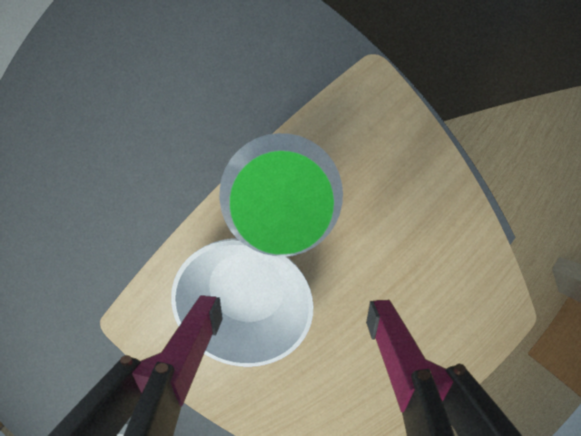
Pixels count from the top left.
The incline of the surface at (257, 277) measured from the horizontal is 0 degrees.
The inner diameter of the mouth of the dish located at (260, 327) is 3 in.
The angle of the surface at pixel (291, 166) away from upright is 90 degrees.
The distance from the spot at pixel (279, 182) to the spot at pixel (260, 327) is 6 in.
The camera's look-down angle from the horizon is 81 degrees.
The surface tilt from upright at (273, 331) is 32 degrees.
